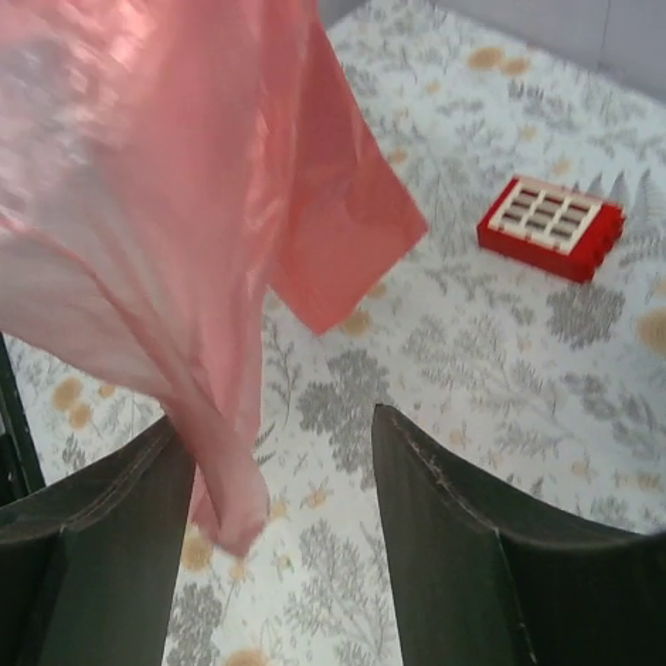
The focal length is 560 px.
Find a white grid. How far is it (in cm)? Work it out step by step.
Location: (547, 227)
Edge pixels: (505, 200), (586, 229)
Apparent span = √((586 - 505)² + (229 - 200)²) = 86 px
Actual span ≈ 7.2 cm
Distance = focal length × actual span / apparent span = 560 × 7.2 / 86 = 46.9 cm
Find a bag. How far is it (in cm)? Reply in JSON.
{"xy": [92, 200], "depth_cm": 14.4}
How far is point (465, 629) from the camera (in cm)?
7.1
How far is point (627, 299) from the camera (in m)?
0.44
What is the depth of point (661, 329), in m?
0.42
